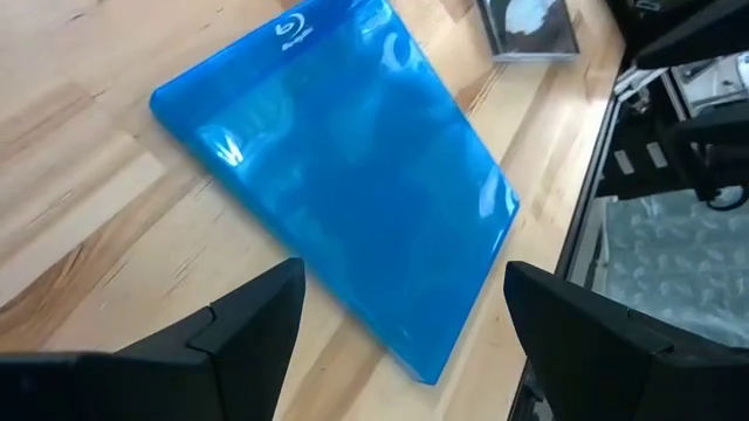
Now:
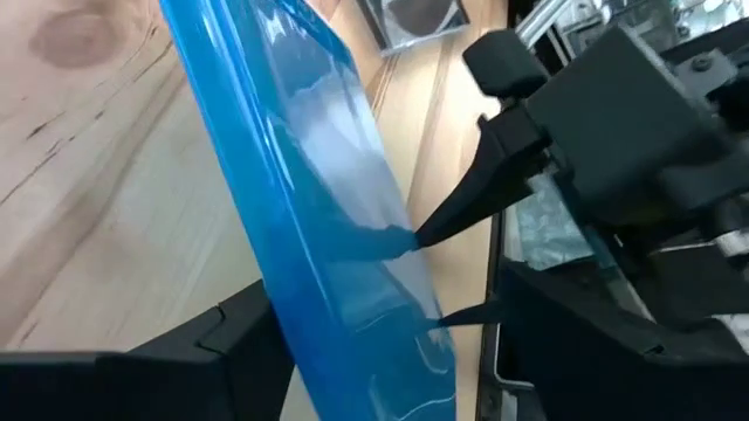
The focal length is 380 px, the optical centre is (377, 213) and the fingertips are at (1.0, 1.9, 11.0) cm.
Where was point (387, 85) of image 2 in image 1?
[491, 88]
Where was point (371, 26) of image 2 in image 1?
[489, 35]
